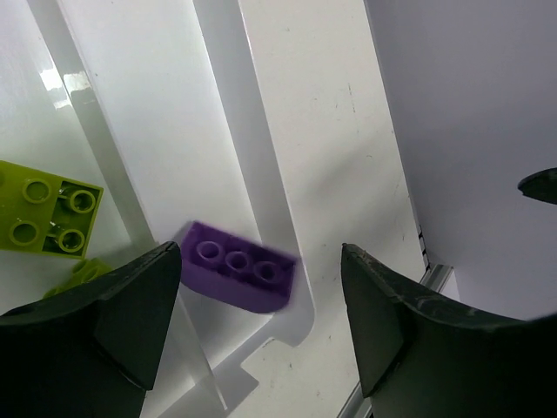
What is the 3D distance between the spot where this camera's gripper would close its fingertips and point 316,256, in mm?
142

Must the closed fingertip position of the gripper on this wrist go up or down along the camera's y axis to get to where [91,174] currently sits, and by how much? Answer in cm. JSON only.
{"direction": "up", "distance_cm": 3.4}

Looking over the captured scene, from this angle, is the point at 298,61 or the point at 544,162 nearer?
the point at 298,61

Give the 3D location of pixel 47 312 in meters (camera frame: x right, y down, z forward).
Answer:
(-0.048, 0.021, 0.072)

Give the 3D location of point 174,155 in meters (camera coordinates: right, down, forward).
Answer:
(-0.053, -0.031, 0.186)

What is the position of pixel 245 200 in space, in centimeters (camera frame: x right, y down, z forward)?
(-1.7, -0.8, 22.3)

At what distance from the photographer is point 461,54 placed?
1.041 ft

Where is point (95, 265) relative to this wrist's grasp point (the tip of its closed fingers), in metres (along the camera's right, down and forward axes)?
(-0.074, 0.007, 0.003)

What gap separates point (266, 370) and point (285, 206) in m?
0.135

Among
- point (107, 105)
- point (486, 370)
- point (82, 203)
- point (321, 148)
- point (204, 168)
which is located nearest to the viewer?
point (486, 370)

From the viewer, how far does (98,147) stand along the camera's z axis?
154 mm

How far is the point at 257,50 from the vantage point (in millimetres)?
219

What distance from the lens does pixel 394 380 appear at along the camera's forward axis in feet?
0.273

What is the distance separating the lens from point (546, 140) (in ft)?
1.047

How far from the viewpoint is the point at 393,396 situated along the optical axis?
8.4cm

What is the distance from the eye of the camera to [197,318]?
207mm

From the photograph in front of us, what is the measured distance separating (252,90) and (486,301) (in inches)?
19.13

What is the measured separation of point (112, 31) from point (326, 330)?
27.1 cm

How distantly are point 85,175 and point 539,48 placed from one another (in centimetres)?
35.5

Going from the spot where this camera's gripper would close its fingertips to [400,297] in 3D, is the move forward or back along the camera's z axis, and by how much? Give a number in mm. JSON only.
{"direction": "back", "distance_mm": 64}

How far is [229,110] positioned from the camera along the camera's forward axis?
0.201 meters

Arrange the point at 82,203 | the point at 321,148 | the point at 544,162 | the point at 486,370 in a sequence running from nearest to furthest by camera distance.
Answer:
1. the point at 486,370
2. the point at 82,203
3. the point at 321,148
4. the point at 544,162

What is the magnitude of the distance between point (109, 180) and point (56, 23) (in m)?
0.066

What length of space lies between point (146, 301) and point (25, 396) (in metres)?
0.049

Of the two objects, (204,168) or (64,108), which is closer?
(64,108)

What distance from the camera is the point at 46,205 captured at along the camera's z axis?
0.426 ft

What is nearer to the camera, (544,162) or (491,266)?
(544,162)
